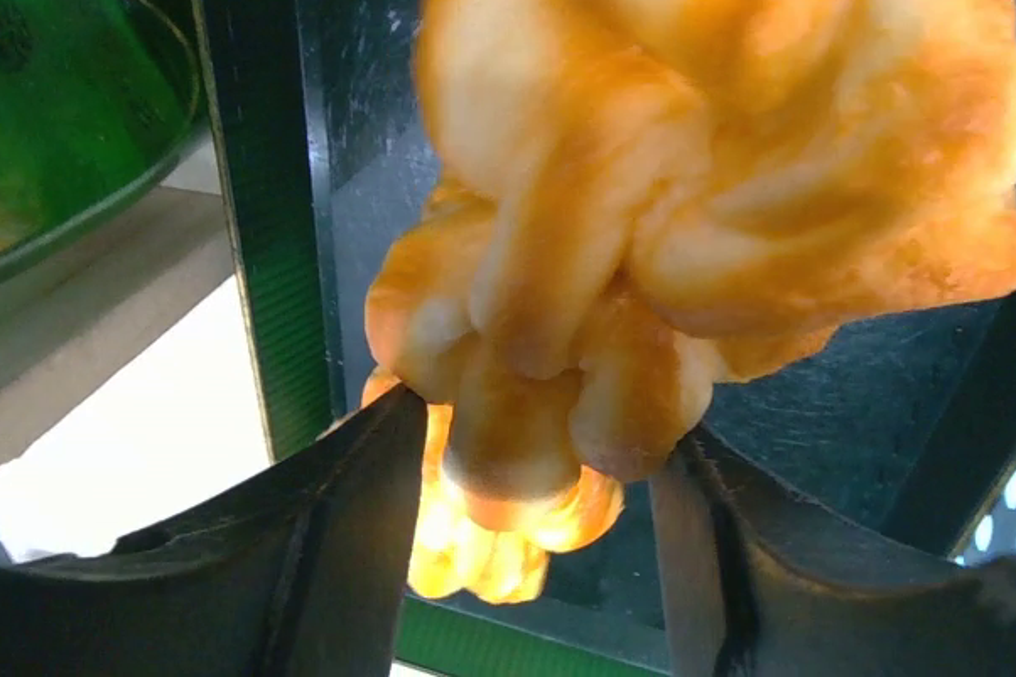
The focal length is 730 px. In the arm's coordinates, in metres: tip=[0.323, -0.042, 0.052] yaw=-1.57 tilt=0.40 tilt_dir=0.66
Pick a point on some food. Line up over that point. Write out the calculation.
Food: at (736, 110)
Going straight down, the gripper lands at: (537, 397)
Gap right in the image ≈ 0.033 m
Gap up in the image ≈ 0.068 m
Image right, in the arm's axes = (cos(yaw), sin(yaw)) = (cos(-1.57), sin(-1.57)) = (0.001, -1.000)
Image up, in the arm's axes = (-sin(yaw), cos(yaw)) = (1.000, 0.001)
Move = gap right · image right + gap up · image up = 0.033 · (0.001, -1.000) + 0.068 · (1.000, 0.001) = (0.068, -0.033) m
New position = tip + move = (0.323, -0.042) + (0.068, -0.033) = (0.391, -0.075) m
Length of the move = √(0.068² + (-0.033)²) = 0.076 m
Lined up already (within 0.02 m)? 0.076 ≥ 0.02, so no
